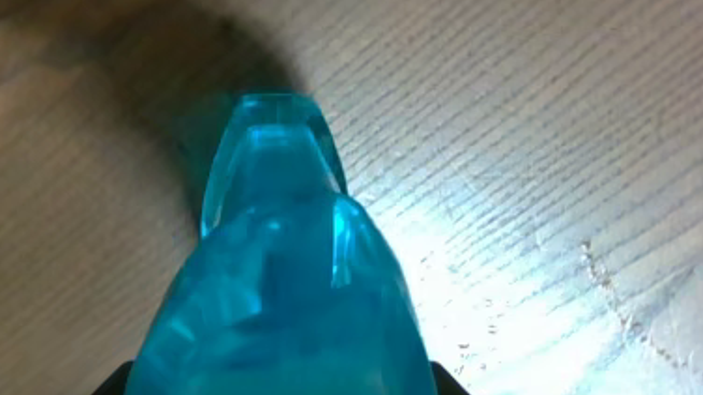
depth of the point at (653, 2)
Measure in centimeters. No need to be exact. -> 19 cm
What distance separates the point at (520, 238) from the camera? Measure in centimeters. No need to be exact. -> 21 cm
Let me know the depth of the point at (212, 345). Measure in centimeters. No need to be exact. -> 7 cm
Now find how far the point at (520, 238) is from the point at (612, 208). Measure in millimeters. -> 32 mm
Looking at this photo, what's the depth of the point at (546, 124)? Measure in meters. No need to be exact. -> 0.20 m
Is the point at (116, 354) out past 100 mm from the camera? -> yes
